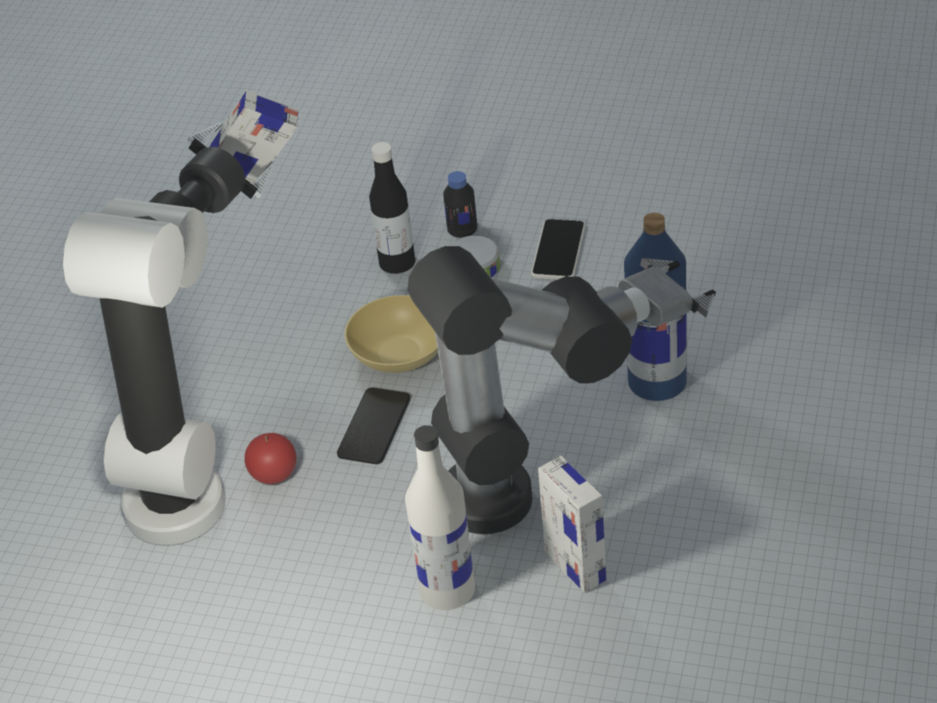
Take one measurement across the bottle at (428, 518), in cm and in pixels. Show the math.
Physical size: about 7.4 cm
Edges: (408, 521), (465, 513)
Size in pixels = sqrt((465 - 408)^2 + (521 - 513)^2) = 58 px
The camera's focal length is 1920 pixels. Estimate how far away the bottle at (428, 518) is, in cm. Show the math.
Depth = focal length * physical size / size in pixels = 1920 * 7.4 / 58 = 245.0 cm
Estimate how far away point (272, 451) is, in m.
2.736
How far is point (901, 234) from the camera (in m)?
3.069
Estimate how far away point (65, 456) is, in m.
2.857
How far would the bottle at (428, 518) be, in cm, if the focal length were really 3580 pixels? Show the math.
Depth = focal length * physical size / size in pixels = 3580 * 7.4 / 58 = 456.8 cm
